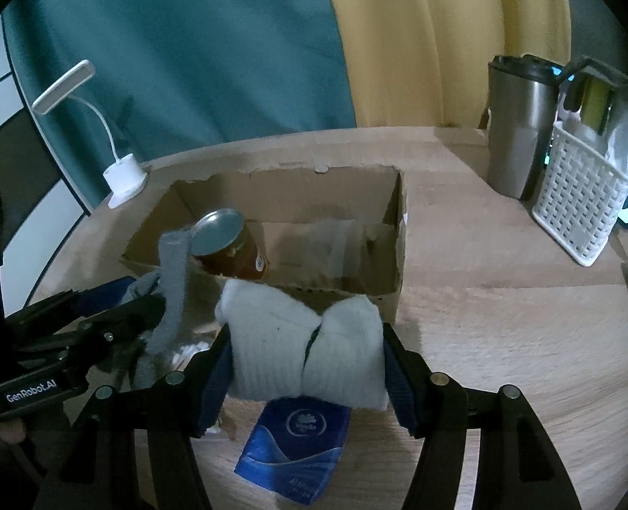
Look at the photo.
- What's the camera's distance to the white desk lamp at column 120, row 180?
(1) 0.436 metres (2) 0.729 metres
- 1
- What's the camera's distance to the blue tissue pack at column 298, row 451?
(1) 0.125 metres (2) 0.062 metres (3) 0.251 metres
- 1
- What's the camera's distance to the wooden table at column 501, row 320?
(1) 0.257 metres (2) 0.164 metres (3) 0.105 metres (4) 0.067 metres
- 2
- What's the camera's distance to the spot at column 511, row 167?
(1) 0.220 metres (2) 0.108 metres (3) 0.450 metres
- 1
